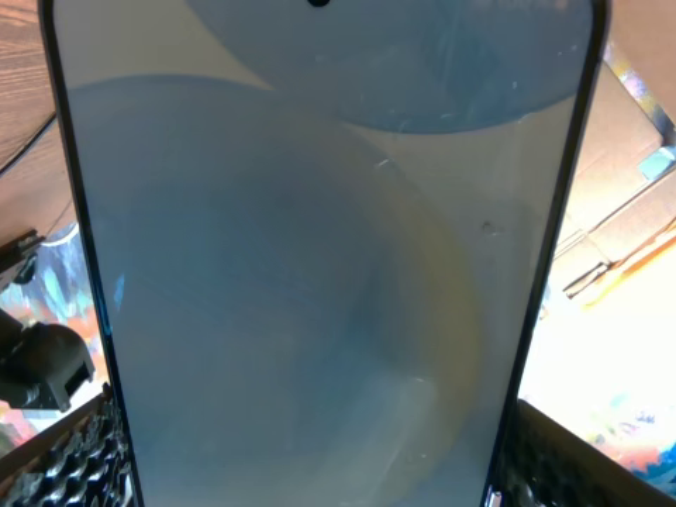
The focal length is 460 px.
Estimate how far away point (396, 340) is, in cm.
8.0
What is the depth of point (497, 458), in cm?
8.6
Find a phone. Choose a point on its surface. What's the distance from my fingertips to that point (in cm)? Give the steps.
Where the fingertips would meet: at (312, 416), depth ≈ 9.5 cm
Phone: at (323, 145), depth ≈ 7.0 cm
Ahead = object depth - fingertip depth = 7.0 - 9.5 = -2.5 cm
Right of the fingertips ≈ 0.2 cm
Down from the fingertips ≈ -5.0 cm
Distance = √(ahead² + right² + down²) = √((-2.5)² + 0.2² + (-5.0)²) = 5.6 cm
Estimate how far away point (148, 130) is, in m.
0.069
